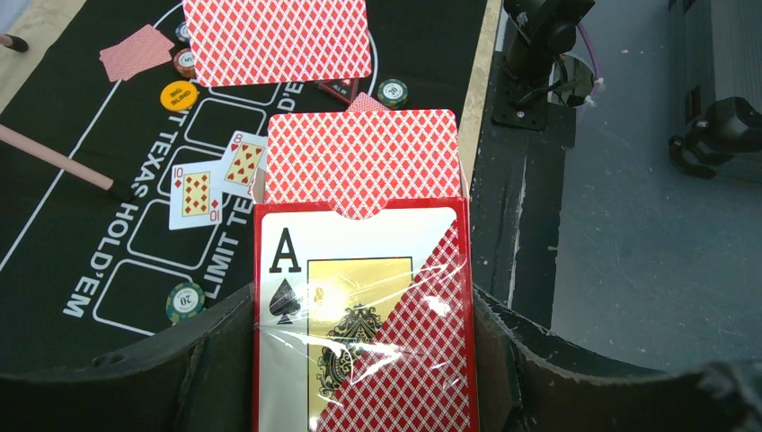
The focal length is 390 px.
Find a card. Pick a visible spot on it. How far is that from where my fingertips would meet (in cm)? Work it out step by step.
Where the fingertips would meet: at (366, 283), depth: about 14.8 cm
Card: at (194, 197), depth: about 47.4 cm
Ahead = object depth - fingertip depth = 47.4 - 14.8 = 32.6 cm
Right of the fingertips: about -22.9 cm
Down from the fingertips: about -5.1 cm
Total distance = sqrt(ahead^2 + right^2 + down^2) = sqrt(32.6^2 + (-22.9)^2 + (-5.1)^2) = 40.2 cm
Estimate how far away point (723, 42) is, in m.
0.469
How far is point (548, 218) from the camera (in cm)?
47.0
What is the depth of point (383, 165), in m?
0.121
